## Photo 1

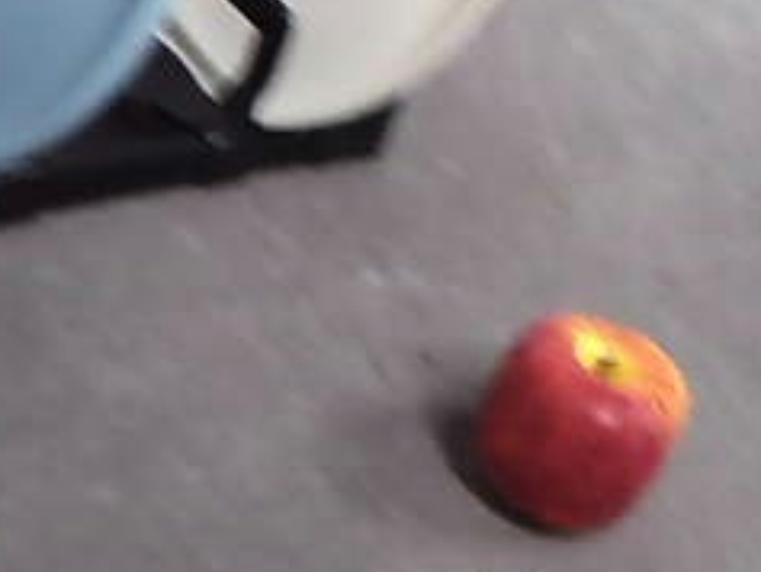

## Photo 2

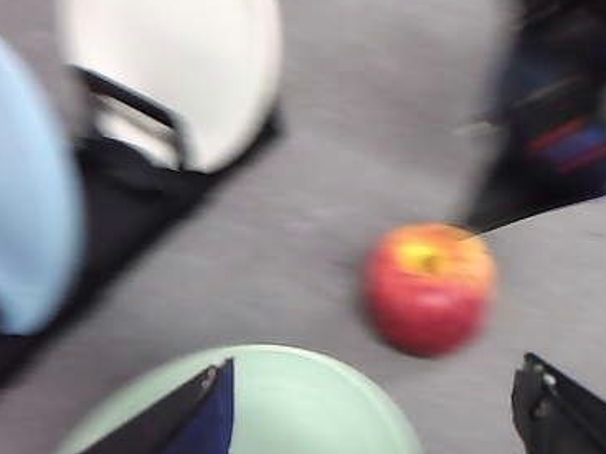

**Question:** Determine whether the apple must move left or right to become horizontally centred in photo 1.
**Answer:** left

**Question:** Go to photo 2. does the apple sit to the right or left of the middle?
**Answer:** right

